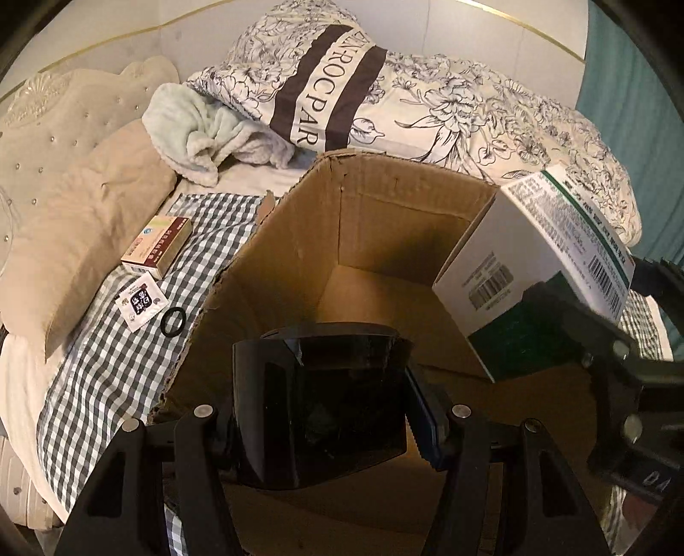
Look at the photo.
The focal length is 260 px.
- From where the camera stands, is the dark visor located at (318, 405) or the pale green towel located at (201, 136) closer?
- The dark visor.
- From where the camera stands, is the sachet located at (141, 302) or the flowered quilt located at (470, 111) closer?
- The sachet.
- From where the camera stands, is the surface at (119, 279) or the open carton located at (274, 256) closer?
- The open carton located at (274, 256).
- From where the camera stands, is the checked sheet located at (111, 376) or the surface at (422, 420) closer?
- The surface at (422, 420).
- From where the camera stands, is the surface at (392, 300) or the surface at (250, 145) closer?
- The surface at (392, 300).
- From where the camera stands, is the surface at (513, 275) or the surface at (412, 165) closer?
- The surface at (513, 275).
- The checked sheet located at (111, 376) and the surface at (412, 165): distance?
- 38.5 centimeters.
